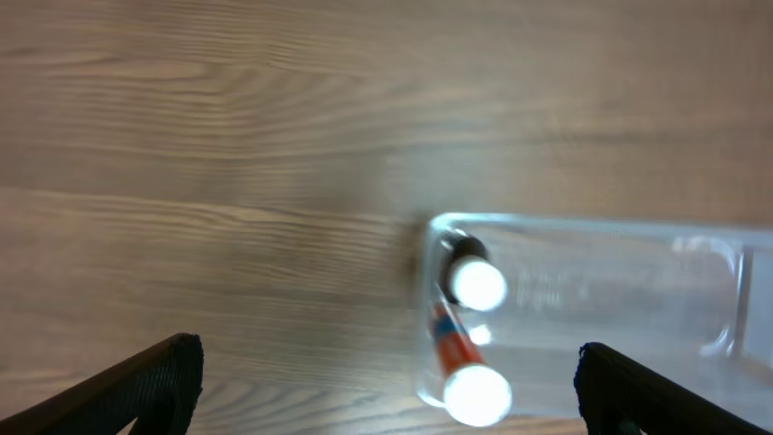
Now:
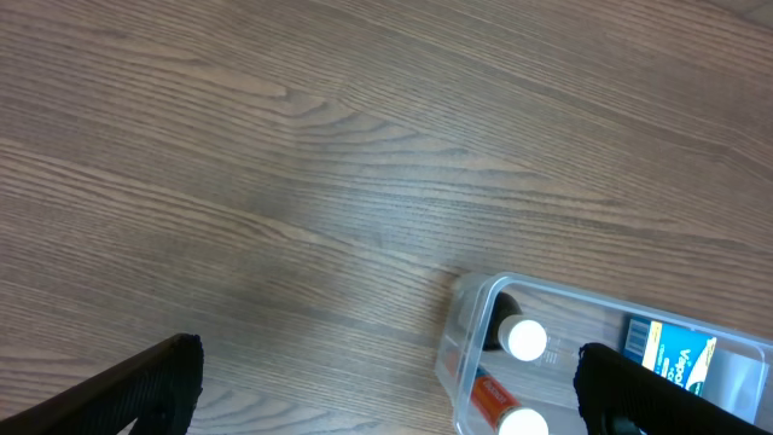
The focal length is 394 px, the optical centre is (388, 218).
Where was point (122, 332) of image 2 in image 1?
[108, 343]
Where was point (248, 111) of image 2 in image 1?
[173, 99]
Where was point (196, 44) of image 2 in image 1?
[105, 40]
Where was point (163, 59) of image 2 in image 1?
[78, 65]
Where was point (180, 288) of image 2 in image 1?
[150, 291]
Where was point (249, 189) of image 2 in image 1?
[192, 179]
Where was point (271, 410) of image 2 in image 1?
[264, 397]
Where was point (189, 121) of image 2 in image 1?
[118, 123]
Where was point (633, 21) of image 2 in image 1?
out of view
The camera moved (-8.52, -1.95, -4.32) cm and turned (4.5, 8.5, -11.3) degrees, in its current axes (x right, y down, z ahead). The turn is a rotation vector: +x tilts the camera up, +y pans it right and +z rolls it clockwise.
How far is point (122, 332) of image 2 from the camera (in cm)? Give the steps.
In image 1: (108, 343)
Lens distortion: small
With the camera's turn undone = (108, 343) rotated by (-4.5, -8.5, 11.3) degrees = (-27, 324)
Disparity in x = -27 − 122 = -149 px
Pixels from centre = -27 − 388 = -415 px
Depth = (focal length × move right − pixels from centre × move ahead) ÷ disparity = (394 × (-8.52) − (-415) × (-4.32)) ÷ (-149) = (-3356.88 − 1792.8) ÷ (-149) = -5149.68 ÷ (-149) = 34.6 cm
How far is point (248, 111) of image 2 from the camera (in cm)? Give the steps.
In image 1: (173, 99)
Lens distortion: small
With the camera's turn undone = (173, 99) rotated by (-4.5, -8.5, 11.3) degrees = (125, 74)
Disparity in x = 125 − 248 = -123 px
Pixels from centre = 125 − 388 = -263 px
Depth = (focal length × move right − pixels from centre × move ahead) ÷ disparity = (394 × (-8.52) − (-263) × (-4.32)) ÷ (-123) = (-3356.88 − 1136.16) ÷ (-123) = -4493.04 ÷ (-123) = 36.5 cm
